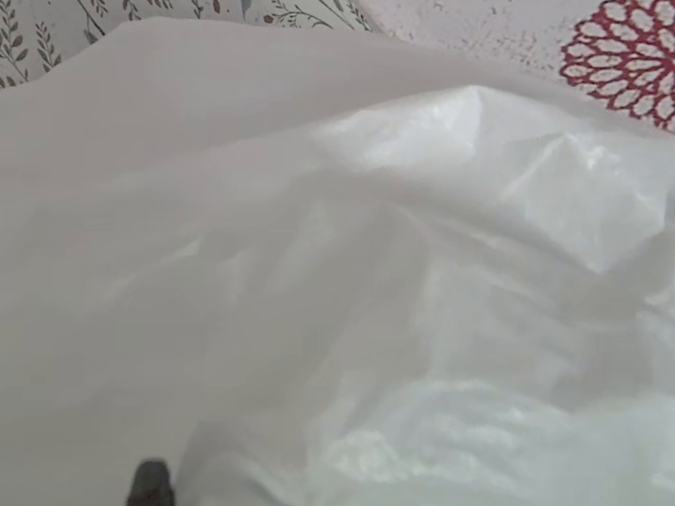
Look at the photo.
If I'm looking through this camera, how far away is the point at [489, 120]?
=> Its depth is about 16.6 cm.
Okay, the point at [554, 4] versus the point at [56, 44]: which one's closer to the camera?
=> Going with the point at [56, 44].
Determine whether the point at [524, 194] is located at a distance greater than 10 cm from the camera. Return a boolean.
=> True
dist the point at [524, 194] to the point at [476, 97]?
=> Straight line: 2.4 cm.
Range to the point at [476, 97]?
=> About 16.6 cm from the camera.
